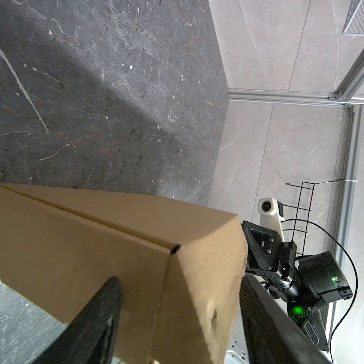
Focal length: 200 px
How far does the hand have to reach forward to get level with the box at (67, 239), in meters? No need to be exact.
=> 0.02 m
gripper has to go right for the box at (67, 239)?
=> no
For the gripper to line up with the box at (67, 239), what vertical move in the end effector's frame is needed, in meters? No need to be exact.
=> 0.01 m up
